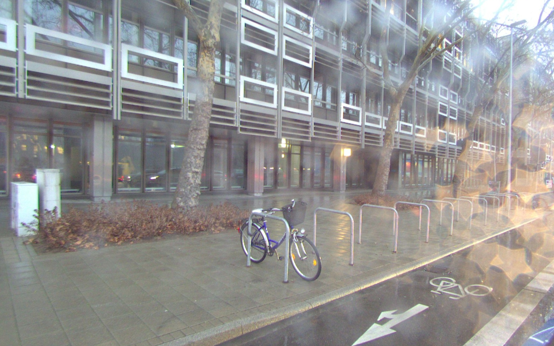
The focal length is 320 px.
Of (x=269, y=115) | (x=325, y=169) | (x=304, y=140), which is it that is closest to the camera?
(x=269, y=115)

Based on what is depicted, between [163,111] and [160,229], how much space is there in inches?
297

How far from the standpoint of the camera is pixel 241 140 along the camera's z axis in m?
21.2

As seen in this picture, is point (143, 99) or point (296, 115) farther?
point (296, 115)

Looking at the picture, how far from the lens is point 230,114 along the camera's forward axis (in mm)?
15329

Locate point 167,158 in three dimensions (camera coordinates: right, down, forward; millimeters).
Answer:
(-5590, -725, 16563)

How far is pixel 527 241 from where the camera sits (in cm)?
787

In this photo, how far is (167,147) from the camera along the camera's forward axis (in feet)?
54.4

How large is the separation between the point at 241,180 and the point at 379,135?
10.2 metres

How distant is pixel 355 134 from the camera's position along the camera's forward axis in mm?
22238

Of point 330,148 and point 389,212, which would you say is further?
point 330,148

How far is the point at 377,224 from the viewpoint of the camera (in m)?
9.51

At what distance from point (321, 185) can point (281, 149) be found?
4.14 metres

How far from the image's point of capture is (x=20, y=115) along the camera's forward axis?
12.6 meters

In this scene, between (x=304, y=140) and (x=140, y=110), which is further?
(x=304, y=140)

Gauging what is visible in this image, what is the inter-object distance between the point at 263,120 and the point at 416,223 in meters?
9.44

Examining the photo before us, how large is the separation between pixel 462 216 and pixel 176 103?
12.2 m

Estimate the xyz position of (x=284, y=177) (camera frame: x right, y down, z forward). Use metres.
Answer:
(0.59, 0.34, 24.64)

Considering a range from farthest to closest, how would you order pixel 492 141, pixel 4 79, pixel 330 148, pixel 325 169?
pixel 492 141 > pixel 330 148 > pixel 325 169 > pixel 4 79

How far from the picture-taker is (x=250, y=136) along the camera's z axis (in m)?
17.2

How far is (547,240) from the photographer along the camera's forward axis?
7884mm

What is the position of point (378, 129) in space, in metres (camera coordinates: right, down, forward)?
(6.99, -2.88, 22.32)

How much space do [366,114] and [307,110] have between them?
9.64 meters
